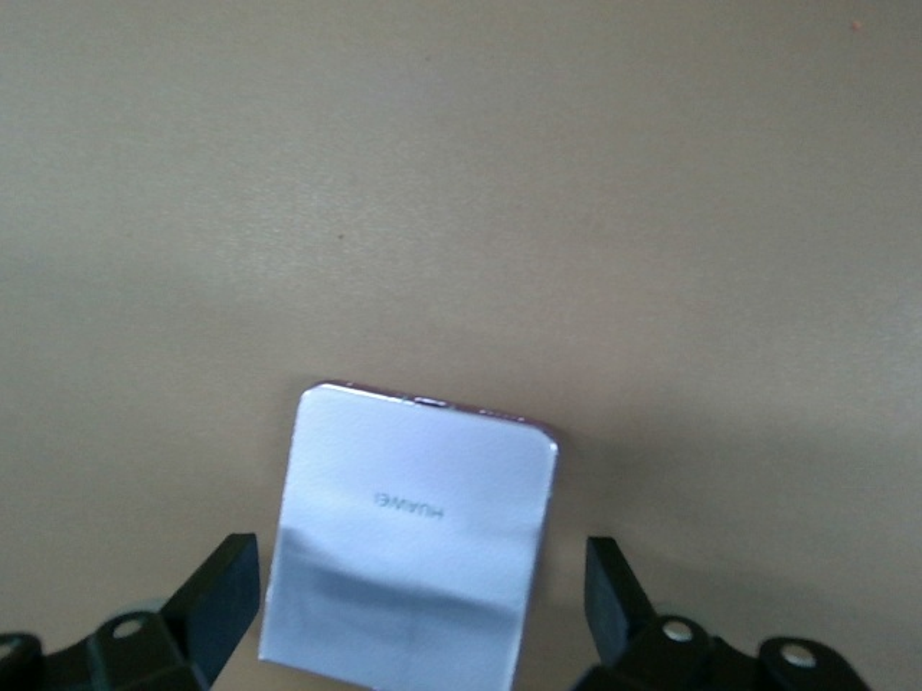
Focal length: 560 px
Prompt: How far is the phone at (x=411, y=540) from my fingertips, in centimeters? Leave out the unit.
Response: 1.0

